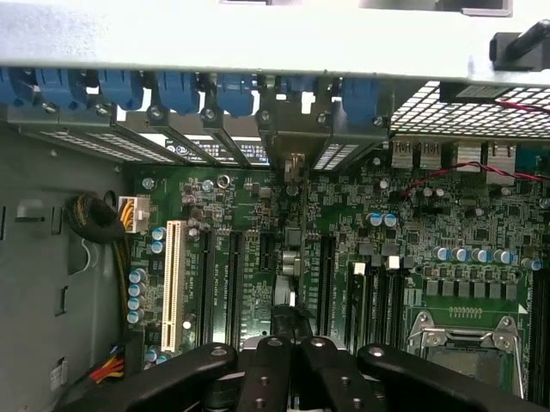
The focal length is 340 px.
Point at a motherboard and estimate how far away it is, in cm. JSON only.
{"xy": [423, 272], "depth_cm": 22.8}
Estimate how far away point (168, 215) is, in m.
0.234
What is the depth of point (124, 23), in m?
0.083
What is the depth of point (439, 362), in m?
0.225
